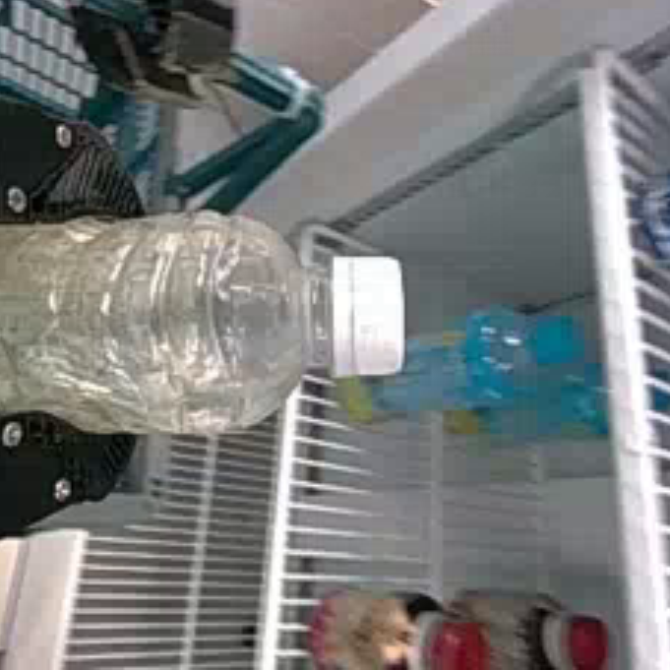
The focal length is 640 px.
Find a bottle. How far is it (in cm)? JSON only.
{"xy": [146, 323], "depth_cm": 13.7}
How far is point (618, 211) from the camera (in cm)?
32.0
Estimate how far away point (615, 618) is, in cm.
58.7
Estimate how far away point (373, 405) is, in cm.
51.4
